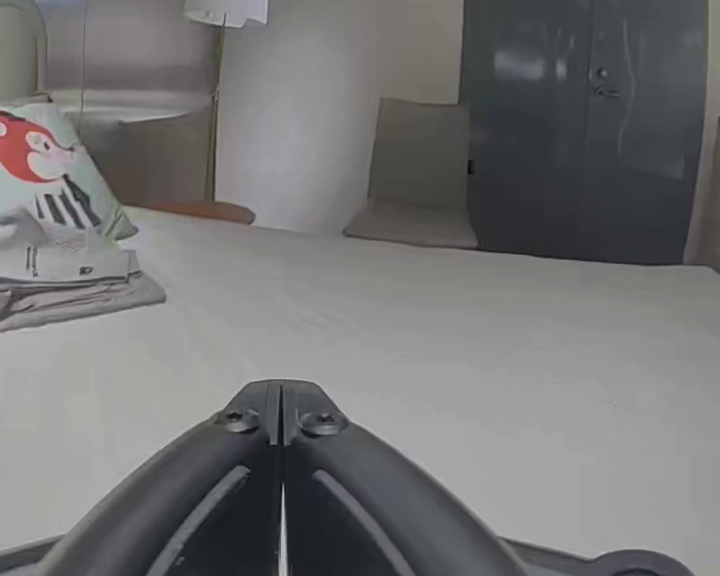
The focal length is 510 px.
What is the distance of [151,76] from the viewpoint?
1999mm

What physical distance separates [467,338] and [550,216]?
215.2 centimetres

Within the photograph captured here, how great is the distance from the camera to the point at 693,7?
84.30 inches

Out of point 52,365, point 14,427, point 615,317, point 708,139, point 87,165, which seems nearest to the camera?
point 14,427

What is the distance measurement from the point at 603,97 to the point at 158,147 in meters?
2.314

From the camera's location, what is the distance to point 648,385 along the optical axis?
0.661m

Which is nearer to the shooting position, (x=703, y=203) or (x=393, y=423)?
(x=393, y=423)

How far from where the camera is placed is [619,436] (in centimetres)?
55.7

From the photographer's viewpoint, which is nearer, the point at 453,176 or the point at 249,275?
the point at 249,275

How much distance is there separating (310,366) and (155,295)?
0.312m

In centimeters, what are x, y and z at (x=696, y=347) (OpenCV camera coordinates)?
(57.3, 13.1, 76.4)

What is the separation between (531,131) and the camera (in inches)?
100.50

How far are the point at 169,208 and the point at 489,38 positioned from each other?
6.053 ft

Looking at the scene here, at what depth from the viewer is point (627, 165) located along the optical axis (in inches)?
99.72

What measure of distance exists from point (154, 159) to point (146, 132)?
14.5cm

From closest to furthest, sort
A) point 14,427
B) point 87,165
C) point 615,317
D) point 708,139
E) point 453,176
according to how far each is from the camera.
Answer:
point 14,427 < point 615,317 < point 87,165 < point 453,176 < point 708,139

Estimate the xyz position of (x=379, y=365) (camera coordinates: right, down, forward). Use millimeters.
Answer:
(28, 107, 703)

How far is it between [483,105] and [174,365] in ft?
7.728

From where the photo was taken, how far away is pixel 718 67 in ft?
7.334

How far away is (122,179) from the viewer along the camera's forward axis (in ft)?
6.366

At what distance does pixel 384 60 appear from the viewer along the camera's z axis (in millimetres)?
2507

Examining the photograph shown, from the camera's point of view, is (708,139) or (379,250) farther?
(708,139)

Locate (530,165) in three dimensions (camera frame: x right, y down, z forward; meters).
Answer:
(0.938, -0.622, 2.618)
